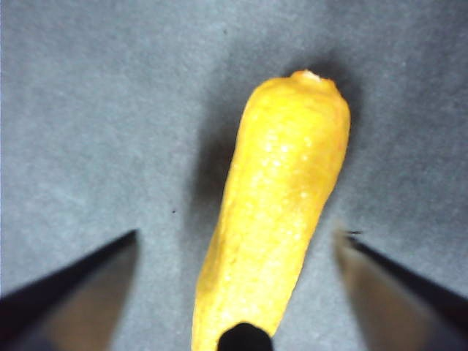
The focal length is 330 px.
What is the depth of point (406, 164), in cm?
14.2
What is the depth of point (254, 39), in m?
0.139
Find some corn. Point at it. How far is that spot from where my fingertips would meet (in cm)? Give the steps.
Where the fingertips would meet: at (239, 238), depth ≈ 13.4 cm
Corn: at (272, 212), depth ≈ 11.6 cm
Forward = object depth - fingertip depth = 11.6 - 13.4 = -1.8 cm
Right of the fingertips ≈ 1.2 cm
Down from the fingertips ≈ -1.2 cm
Total distance = √(forward² + right² + down²) = √((-1.8)² + 1.2² + (-1.2)²) = 2.5 cm
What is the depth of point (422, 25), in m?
0.133
